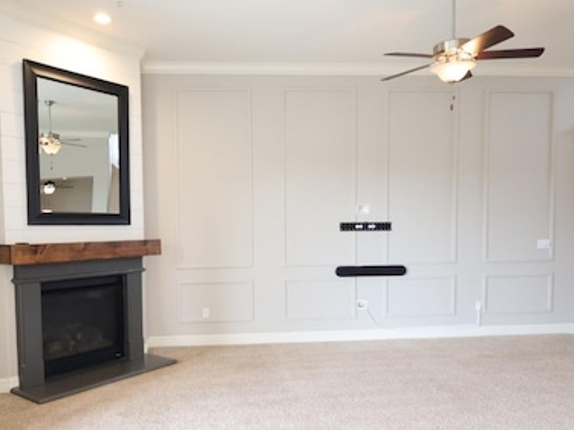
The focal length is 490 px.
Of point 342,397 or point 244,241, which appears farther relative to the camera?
point 244,241

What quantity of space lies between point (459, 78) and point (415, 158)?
1.88m

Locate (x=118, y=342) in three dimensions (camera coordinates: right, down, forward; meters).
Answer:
(-1.57, 1.18, 4.32)

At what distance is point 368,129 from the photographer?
553 cm

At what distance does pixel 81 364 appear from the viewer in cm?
395

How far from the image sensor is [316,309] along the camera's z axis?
5.33 metres

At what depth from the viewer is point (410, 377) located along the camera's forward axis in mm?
4124

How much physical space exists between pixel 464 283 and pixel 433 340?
2.41ft

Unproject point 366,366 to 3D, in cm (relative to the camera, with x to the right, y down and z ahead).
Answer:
(70, 136, 440)

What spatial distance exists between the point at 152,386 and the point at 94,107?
239 centimetres

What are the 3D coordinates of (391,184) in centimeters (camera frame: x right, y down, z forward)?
(110, -31, 555)

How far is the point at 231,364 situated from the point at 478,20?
3.61 metres

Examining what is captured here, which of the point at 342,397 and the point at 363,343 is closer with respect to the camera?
the point at 342,397

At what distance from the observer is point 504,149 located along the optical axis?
5.82 meters

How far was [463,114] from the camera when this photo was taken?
5734 millimetres

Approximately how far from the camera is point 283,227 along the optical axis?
5.30m

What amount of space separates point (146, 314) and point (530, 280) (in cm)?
427

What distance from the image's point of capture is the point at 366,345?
17.0 ft

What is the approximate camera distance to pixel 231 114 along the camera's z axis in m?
5.22

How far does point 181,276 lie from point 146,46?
88.8 inches

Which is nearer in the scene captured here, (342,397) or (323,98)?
(342,397)

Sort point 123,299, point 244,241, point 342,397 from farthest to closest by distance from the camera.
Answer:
point 244,241 > point 123,299 > point 342,397

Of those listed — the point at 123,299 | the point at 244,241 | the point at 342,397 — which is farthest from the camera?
the point at 244,241
